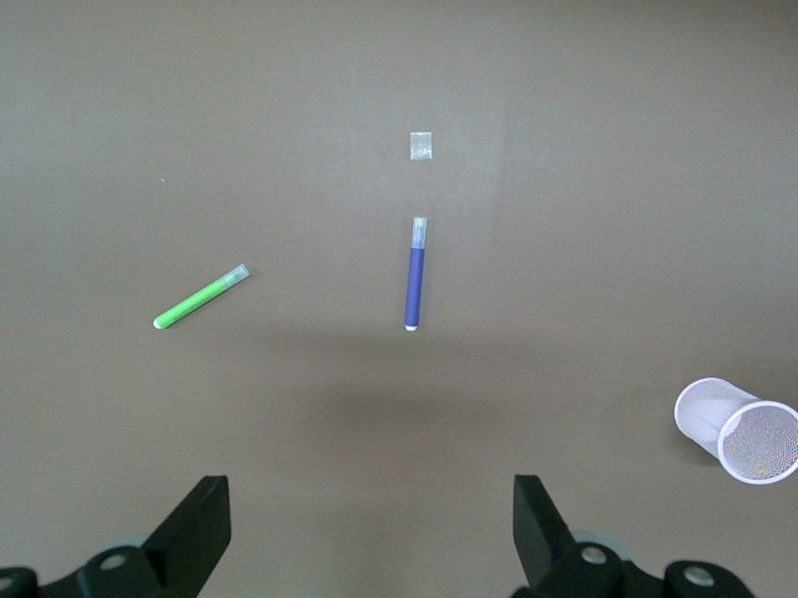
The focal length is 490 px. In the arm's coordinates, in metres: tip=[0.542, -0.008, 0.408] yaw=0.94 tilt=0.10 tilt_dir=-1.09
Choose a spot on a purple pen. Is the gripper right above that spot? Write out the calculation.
Purple pen: at (419, 223)
Going straight down, the gripper lands at: (409, 296)
Error right in the picture ≈ 0.014 m
Error up in the picture ≈ 0.083 m
Picture right, in the arm's axes = (cos(yaw), sin(yaw)) = (cos(0.94), sin(0.94)) = (0.590, 0.808)
Picture up, in the arm's axes = (-sin(yaw), cos(yaw)) = (-0.808, 0.590)
Move = error right * picture right + error up * picture up = 0.014 * (0.590, 0.808) + 0.083 * (-0.808, 0.590) = (-0.059, 0.060) m
Target = tip + move = (0.542, -0.008) + (-0.059, 0.060) = (0.483, 0.052) m
Distance to move = sqrt((-0.059)^2 + 0.060^2) = 0.084 m
Lined up (within 0.02 m)? 0.084 >= 0.02, so no
